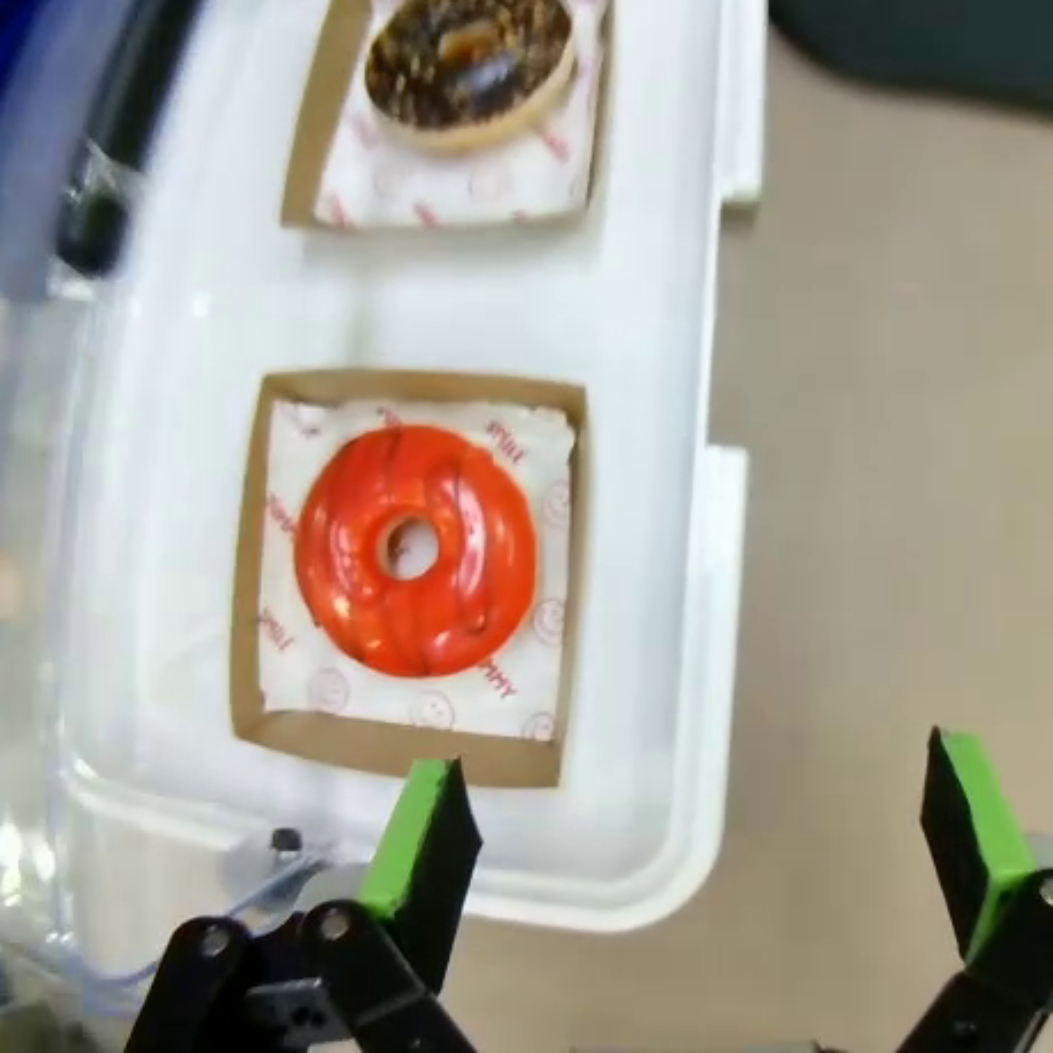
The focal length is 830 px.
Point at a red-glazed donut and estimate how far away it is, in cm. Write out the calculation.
Position in the image: (446, 618)
Endpoints: (415, 427), (415, 675)
Size in pixels = 675 - 427 = 248 px
Actual size ~ 8.9 cm
Depth = focal length * actual size / size in pixels = 830 * 8.9 / 248 = 29.8 cm
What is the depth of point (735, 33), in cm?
30.2
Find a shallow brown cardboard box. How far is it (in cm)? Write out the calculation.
Position in the image: (365, 744)
Endpoints: (390, 773), (428, 372)
Size in pixels = sqrt((428 - 390)**2 + (773 - 372)**2) = 403 px
Actual size ~ 15.2 cm
Depth = focal length * actual size / size in pixels = 830 * 15.2 / 403 = 31.3 cm
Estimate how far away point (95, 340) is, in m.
0.328
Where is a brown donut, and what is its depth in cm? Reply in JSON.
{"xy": [473, 60], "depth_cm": 30.3}
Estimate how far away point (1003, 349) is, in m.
0.314
